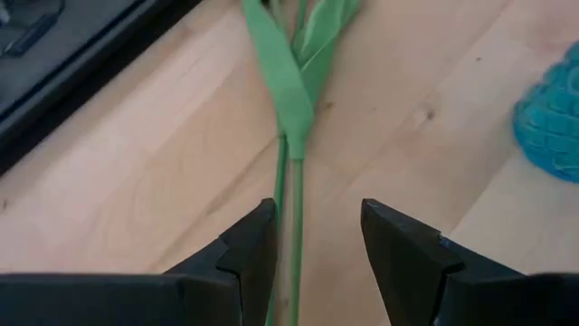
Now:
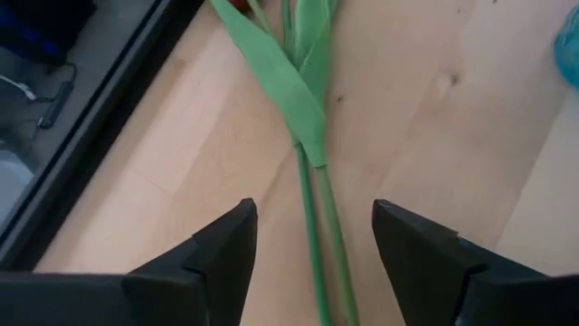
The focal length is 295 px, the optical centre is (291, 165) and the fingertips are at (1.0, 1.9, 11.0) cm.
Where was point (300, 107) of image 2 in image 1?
[294, 103]
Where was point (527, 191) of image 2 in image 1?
[466, 219]
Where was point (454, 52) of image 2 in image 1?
[435, 92]
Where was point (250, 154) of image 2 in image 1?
[234, 134]
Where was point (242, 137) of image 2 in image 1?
[232, 116]
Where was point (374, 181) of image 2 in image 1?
[342, 184]
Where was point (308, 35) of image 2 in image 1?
[316, 41]
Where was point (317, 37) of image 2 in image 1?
[323, 45]
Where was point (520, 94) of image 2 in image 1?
[478, 143]
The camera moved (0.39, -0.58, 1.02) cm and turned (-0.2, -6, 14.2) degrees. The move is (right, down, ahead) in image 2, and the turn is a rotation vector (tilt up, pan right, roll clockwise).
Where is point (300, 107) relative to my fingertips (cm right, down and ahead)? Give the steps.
Same point in image 1: (294, 103)
Lens distortion: small
With the camera's turn undone = (294, 103) rotated by (0.2, 6, -14.2) degrees = (309, 99)
Shift in x = 309 - 300 = 9 px, too small to triangulate
Depth: about 12.8 cm
Right of the camera = (x - centre x) * depth / focal length = (300 - 291) * 12.8 / 295 = 0.4 cm
Down from the camera = (y - centre y) * depth / focal length = (107 - 165) * 12.8 / 295 = -2.5 cm
Offset = (right, down, depth) - fingertips = (0.4, -2.5, 12.8) - (1.0, 1.9, 11.0) = (-0.6, -4.4, 1.8) cm
Would closing now pinch that exact spot? no
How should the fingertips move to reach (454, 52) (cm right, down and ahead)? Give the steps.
Same point in image 1: (435, 92)
Lens distortion: small
With the camera's turn undone = (435, 92) rotated by (0.2, 6, -14.2) degrees = (451, 48)
Shift in y = 48 - 52 = -4 px, too small to triangulate
Depth: about 13.3 cm
Right of the camera = (x - centre x) * depth / focal length = (454 - 291) * 13.3 / 295 = 7.3 cm
Down from the camera = (y - centre y) * depth / focal length = (52 - 165) * 13.3 / 295 = -5.1 cm
Offset = (right, down, depth) - fingertips = (7.3, -5.1, 13.3) - (1.0, 1.9, 11.0) = (6.3, -7.0, 2.3) cm
Would closing now pinch that exact spot? no
